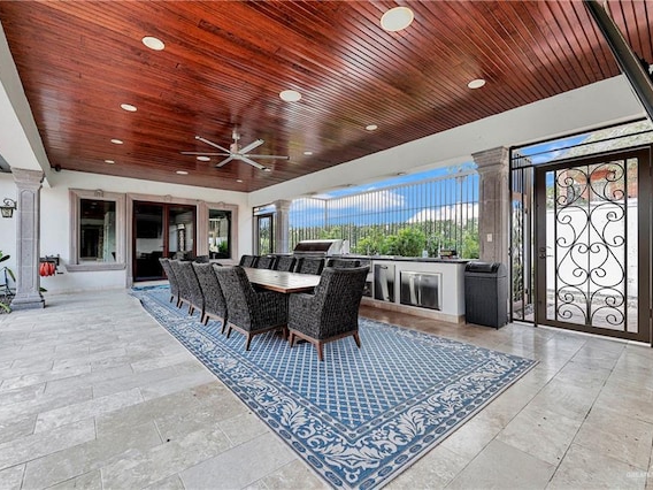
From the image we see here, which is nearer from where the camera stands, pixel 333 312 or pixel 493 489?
pixel 493 489

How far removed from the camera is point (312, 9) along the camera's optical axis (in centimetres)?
221

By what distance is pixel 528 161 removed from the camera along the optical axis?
425 cm

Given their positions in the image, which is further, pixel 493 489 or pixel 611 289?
pixel 611 289

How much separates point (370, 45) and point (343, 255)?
3.87m

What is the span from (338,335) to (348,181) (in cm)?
402

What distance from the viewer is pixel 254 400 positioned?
218 cm

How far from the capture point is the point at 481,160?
4322 millimetres

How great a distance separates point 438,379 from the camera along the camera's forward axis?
252 cm

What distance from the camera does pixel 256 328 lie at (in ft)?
10.7

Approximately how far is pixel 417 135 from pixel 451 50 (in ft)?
7.26

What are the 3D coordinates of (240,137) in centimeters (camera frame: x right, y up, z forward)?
(-138, 173, 493)

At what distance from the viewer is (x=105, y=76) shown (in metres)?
3.09

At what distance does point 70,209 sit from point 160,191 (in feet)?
6.52

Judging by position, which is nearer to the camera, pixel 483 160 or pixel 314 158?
pixel 483 160

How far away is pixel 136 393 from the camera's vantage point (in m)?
2.29

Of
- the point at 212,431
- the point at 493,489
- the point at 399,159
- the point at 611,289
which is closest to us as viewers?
the point at 493,489

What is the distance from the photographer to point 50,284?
678 cm

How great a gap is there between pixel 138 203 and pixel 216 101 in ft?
18.6

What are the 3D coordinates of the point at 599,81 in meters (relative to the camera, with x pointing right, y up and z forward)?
(2.91, 1.74, 3.28)

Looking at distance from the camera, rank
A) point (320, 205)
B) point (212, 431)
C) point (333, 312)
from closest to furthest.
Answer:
point (212, 431) → point (333, 312) → point (320, 205)

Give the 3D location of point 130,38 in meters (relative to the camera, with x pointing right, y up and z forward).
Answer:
(-1.62, 1.70, 2.52)

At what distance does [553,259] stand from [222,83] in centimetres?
453
